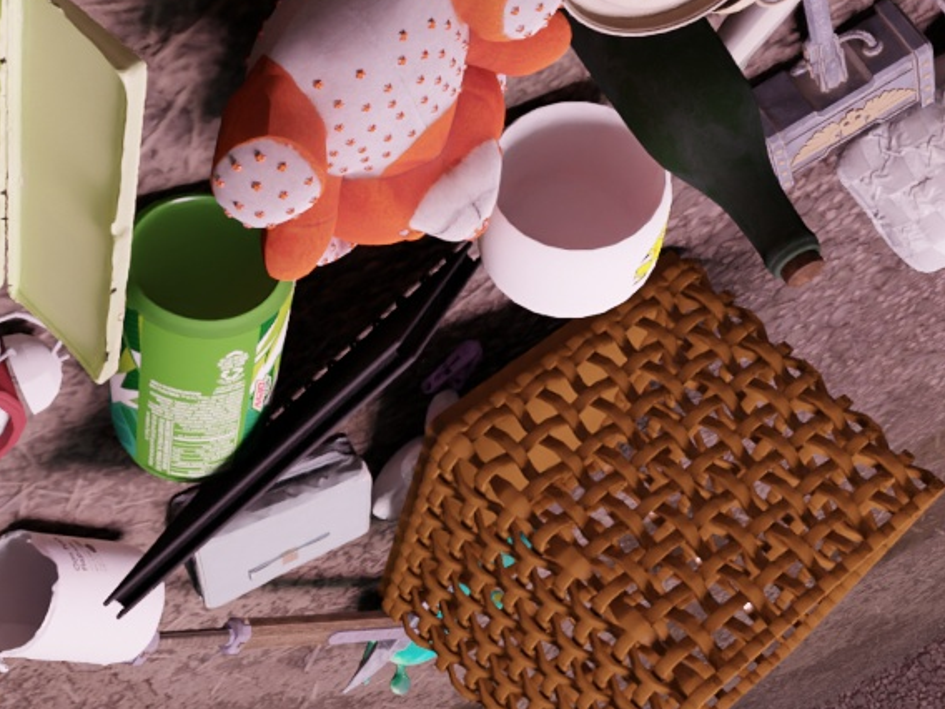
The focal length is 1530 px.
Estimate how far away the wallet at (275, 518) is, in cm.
99.8
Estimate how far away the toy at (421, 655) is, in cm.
125.3
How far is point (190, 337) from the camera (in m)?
0.700
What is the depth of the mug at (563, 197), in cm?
76.9
